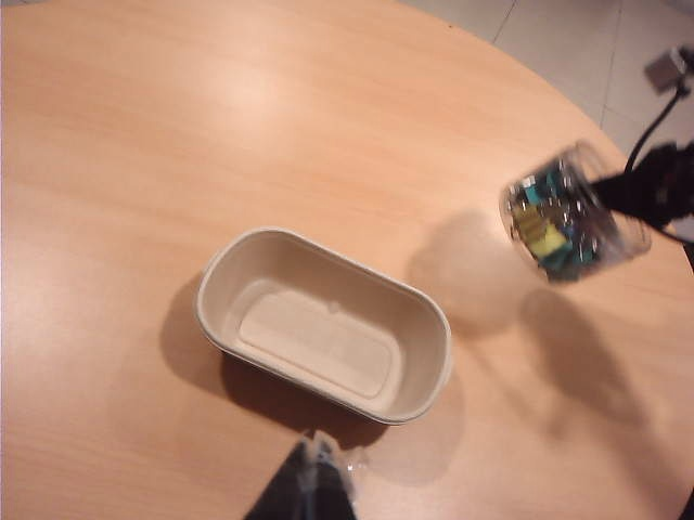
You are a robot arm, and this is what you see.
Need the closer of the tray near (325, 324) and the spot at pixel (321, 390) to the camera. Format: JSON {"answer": "spot at pixel (321, 390)"}
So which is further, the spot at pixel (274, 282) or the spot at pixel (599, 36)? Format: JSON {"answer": "spot at pixel (599, 36)"}
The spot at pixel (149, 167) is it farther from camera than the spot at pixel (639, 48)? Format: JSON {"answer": false}
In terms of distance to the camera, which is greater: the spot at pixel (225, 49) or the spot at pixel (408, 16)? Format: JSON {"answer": "spot at pixel (408, 16)"}
